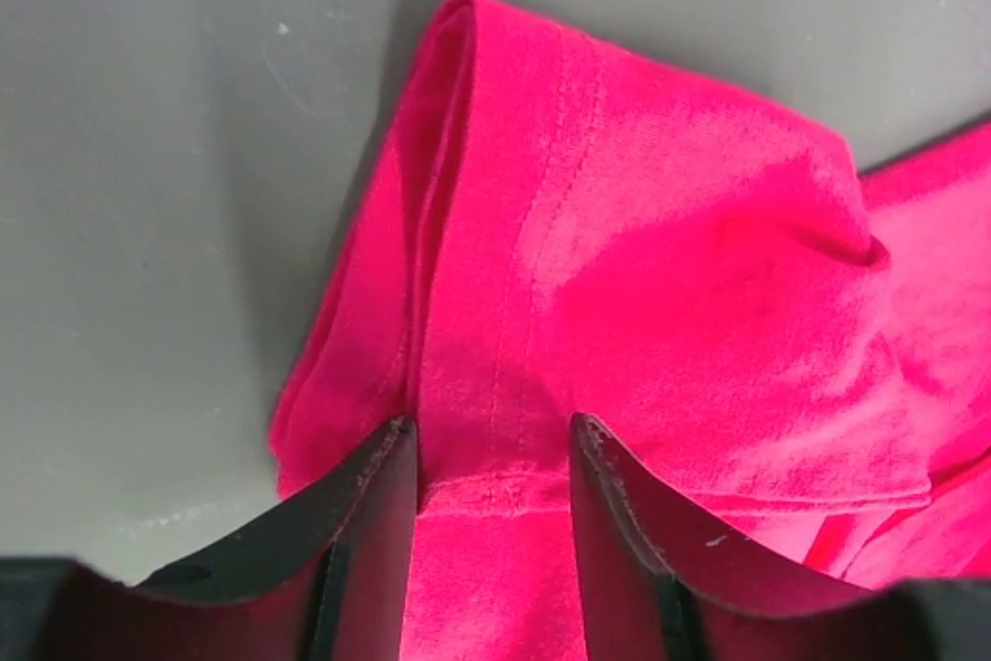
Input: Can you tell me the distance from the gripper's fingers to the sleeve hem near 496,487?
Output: around 0.011 meters
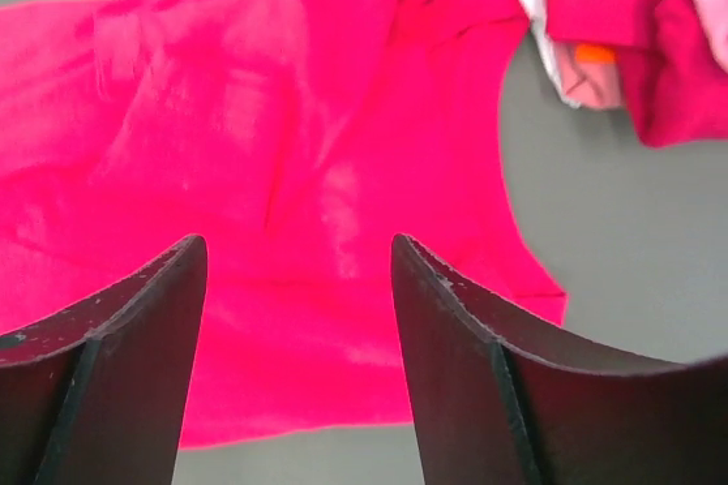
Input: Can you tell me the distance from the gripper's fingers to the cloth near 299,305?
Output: around 0.092 meters
